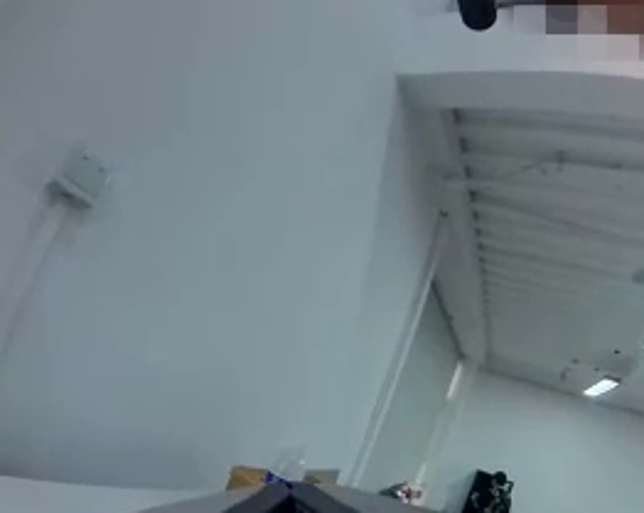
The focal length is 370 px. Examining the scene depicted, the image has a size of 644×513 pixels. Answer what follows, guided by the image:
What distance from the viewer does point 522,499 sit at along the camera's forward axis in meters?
4.10

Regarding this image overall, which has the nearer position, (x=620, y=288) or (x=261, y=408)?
(x=261, y=408)

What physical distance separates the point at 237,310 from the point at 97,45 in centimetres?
66.5

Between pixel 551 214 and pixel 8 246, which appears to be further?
pixel 551 214

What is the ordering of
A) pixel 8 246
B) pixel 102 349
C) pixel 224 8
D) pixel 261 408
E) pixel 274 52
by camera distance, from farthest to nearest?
1. pixel 261 408
2. pixel 274 52
3. pixel 224 8
4. pixel 102 349
5. pixel 8 246

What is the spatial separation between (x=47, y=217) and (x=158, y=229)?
8.77 inches

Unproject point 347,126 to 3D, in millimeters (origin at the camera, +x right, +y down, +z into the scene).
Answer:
(92, -453, 1275)

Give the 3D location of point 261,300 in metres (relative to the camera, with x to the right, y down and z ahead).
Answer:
(-0.166, 0.122, 1.009)

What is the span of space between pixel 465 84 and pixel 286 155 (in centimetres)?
90.6

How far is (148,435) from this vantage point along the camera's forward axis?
2.355 ft

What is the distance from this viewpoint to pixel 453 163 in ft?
6.67

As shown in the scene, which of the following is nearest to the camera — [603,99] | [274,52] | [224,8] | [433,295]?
[224,8]

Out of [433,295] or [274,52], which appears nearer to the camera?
[274,52]

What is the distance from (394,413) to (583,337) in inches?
82.75

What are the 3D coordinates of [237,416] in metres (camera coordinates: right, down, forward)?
(-0.240, 0.456, 0.977)

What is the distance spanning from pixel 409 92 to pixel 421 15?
0.55 meters

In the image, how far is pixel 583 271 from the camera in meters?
2.51

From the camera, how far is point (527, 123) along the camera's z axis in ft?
5.78

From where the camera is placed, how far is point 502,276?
306.3 cm

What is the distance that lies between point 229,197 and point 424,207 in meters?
1.46

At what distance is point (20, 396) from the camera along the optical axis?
484 mm

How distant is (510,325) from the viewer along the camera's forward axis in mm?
3760

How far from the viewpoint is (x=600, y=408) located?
4.31 meters
